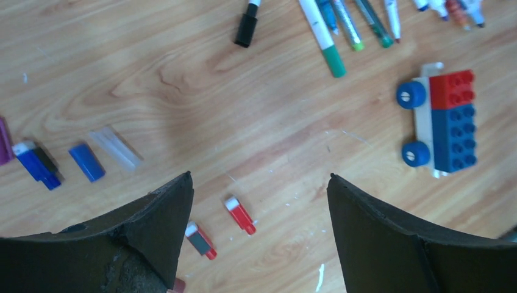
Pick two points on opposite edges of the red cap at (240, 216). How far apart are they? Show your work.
True size: about 4.3 cm
Endpoints: (228, 198), (253, 234)
Size in the image = sqrt((253 - 228)^2 + (234 - 198)^2) = 44 px
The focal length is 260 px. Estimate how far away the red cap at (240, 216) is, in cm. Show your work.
Depth = focal length * true size / size in the image = 260 * 4.3 / 44 = 25.4 cm
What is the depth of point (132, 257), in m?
0.078
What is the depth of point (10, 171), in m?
0.199
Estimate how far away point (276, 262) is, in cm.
27.5
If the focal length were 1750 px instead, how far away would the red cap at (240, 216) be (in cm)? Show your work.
Depth = focal length * true size / size in the image = 1750 * 4.3 / 44 = 171.0 cm
